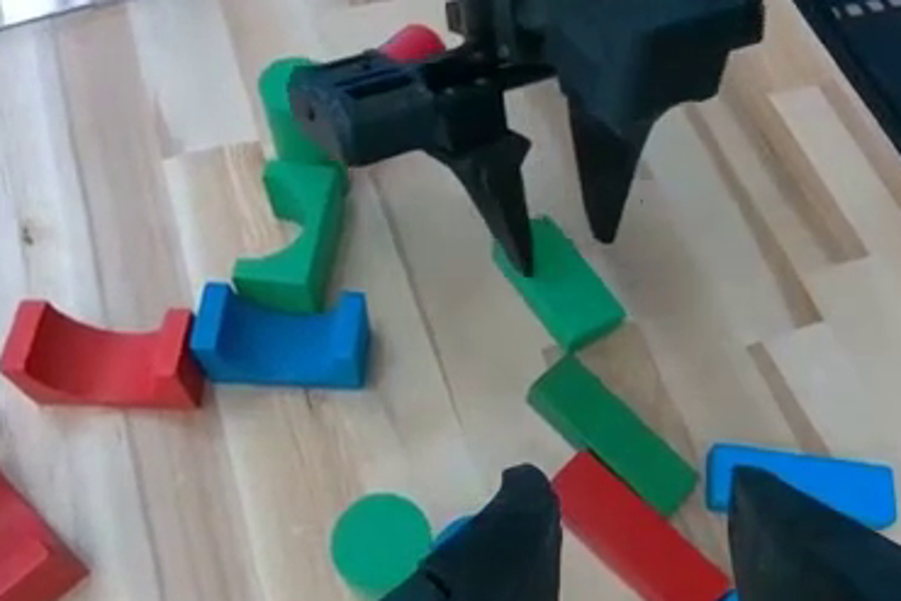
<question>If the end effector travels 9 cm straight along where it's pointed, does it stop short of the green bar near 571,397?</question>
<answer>Yes.</answer>
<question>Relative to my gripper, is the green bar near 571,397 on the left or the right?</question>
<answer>Left.</answer>
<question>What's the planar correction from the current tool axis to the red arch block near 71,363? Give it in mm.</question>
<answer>Left: 198 mm and down: 42 mm.</answer>
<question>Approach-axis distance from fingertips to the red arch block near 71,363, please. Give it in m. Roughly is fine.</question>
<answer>0.18 m.</answer>
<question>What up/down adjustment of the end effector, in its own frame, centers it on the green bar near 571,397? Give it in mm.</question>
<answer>Down: 63 mm.</answer>
